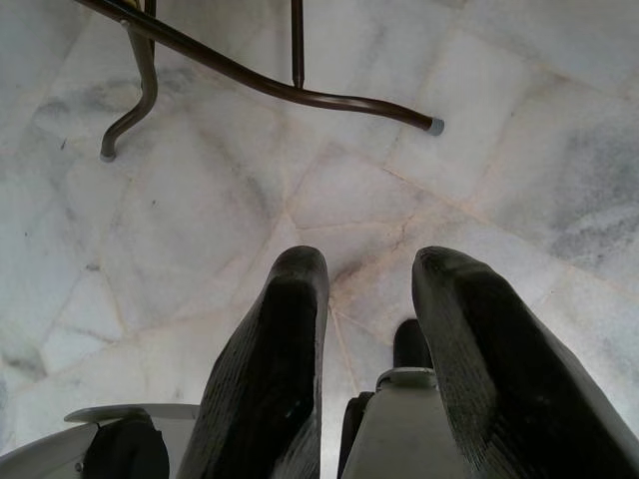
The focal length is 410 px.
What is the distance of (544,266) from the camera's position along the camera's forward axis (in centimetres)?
59.9

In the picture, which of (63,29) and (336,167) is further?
(63,29)

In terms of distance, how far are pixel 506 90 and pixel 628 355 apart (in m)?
0.433

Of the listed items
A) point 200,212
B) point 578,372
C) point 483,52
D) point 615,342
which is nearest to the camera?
point 578,372

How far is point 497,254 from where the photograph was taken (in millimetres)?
616

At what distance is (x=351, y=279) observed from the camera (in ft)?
2.181

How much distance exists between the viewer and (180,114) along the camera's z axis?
0.802 meters

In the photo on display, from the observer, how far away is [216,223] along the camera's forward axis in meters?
0.745

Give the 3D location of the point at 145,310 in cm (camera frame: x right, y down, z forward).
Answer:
(-33.0, 14.1, 76.0)

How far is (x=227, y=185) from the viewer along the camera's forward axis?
2.461 ft

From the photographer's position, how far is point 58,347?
2.640 feet

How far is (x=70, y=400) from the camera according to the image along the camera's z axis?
30.70 inches

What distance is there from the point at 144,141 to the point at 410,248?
572 millimetres

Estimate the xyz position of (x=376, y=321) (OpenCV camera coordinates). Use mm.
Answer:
(91, 137, 643)

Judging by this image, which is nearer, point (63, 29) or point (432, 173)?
point (432, 173)

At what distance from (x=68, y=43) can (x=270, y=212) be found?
643 millimetres

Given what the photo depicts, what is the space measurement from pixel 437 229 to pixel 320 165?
227mm

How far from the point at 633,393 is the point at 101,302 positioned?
897 mm

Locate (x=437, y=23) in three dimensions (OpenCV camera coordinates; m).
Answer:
(0.204, -0.369, 0.693)

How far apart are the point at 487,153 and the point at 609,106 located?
189 millimetres

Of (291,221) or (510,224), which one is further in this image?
(291,221)

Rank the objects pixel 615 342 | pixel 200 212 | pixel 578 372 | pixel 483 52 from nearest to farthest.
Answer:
pixel 578 372, pixel 615 342, pixel 483 52, pixel 200 212

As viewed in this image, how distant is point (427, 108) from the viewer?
2.216ft
